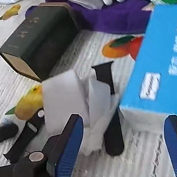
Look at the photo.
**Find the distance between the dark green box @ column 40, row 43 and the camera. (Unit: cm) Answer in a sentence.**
The distance from the camera to the dark green box @ column 40, row 43 is 27.2 centimetres.

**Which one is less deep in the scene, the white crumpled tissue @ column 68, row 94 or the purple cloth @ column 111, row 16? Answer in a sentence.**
Checking the white crumpled tissue @ column 68, row 94 against the purple cloth @ column 111, row 16, the one with less depth is the white crumpled tissue.

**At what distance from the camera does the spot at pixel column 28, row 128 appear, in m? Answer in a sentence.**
Along the camera's viewing axis, the spot at pixel column 28, row 128 is 0.261 metres out.

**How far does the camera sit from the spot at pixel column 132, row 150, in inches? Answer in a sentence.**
The estimated depth of the spot at pixel column 132, row 150 from the camera is 7.8 inches.

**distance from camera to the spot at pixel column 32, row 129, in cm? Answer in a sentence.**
In camera coordinates, the spot at pixel column 32, row 129 has a depth of 25.8 centimetres.

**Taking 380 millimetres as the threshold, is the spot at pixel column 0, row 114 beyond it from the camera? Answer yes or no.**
No.

